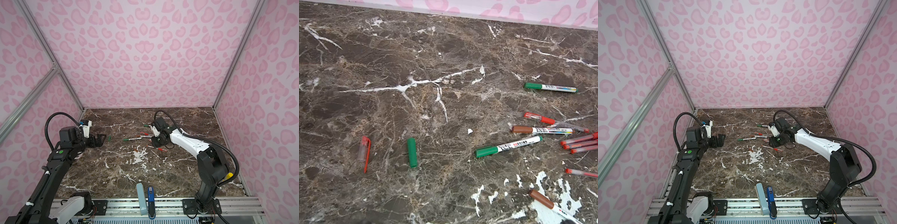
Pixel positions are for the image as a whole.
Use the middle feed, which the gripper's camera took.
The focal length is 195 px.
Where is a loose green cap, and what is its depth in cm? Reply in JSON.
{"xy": [412, 152], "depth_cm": 29.8}
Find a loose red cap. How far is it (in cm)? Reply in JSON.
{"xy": [365, 150], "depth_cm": 28.9}
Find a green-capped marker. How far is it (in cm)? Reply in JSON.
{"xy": [508, 145], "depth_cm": 35.0}
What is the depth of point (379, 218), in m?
0.262
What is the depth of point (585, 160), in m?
0.390
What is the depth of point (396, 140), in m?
0.313
